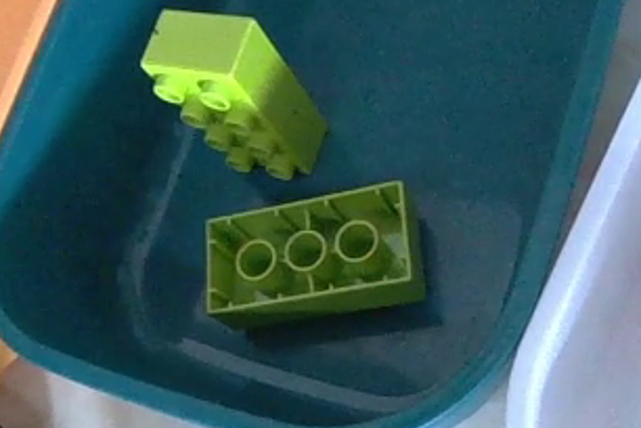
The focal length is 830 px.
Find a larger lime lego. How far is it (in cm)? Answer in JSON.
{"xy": [332, 254], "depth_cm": 24.7}
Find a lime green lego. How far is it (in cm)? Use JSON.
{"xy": [216, 66], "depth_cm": 22.8}
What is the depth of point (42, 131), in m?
0.25
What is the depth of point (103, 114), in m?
0.27
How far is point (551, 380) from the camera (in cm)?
18.0
